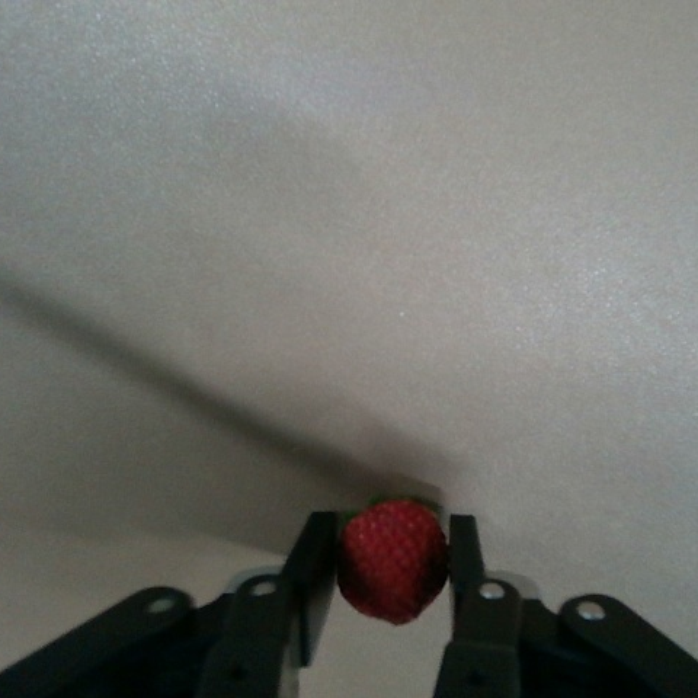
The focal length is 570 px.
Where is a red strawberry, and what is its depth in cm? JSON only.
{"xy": [394, 546], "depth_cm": 14.1}
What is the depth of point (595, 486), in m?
0.17
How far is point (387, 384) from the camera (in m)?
0.15
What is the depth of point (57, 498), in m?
0.15
